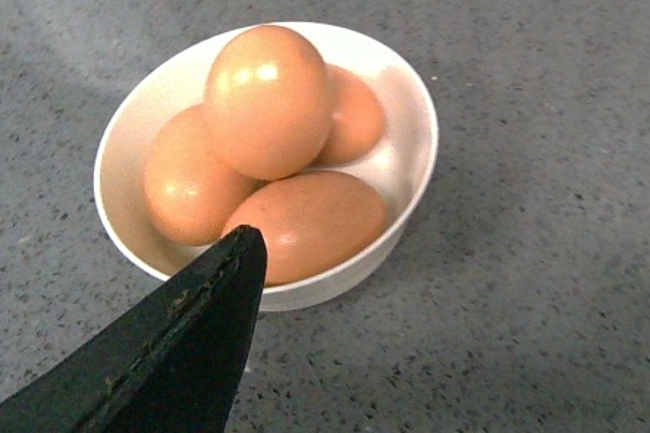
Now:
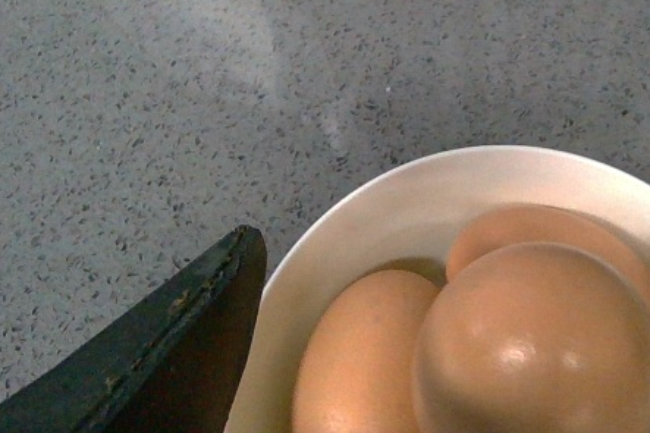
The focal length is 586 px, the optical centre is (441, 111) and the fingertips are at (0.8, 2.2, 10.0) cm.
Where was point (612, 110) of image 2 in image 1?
[377, 27]
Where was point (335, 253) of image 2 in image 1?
[163, 100]
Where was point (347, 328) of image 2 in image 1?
[173, 139]
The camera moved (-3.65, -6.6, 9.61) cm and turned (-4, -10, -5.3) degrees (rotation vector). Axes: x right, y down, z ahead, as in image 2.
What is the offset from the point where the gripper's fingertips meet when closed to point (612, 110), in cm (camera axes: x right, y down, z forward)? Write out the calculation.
In image 1: (377, 27)
Lens distortion: small
Without the rotation = (377, 27) rotated by (4, 10, 5.3) degrees = (489, -16)
Parallax in y = -16 - 110 = -126 px
Pixels from centre = -16 - 111 = -127 px
Depth = (focal length * move down - pixels from centre * move ahead) / parallax = (586 * (-6.6) - (-127) * 9.61) / (-126) = (-3867.6 - (-1220.47)) / (-126) = -2647.13 / (-126) = 21.0 cm
Right of the camera = (x - centre x) * depth / focal length = (612 - 441) * 21.0 / 586 = 6.1 cm
Down from the camera = (y - centre y) * depth / focal length = (110 - 111) * 21.0 / 586 = 0.0 cm
From the fingertips = (right, down, depth) - fingertips = (6.1, 0.0, 21.0) - (0.8, 2.2, 10.0) = (5.3, -2.2, 11.0) cm
Would closing now pinch that exact spot? no
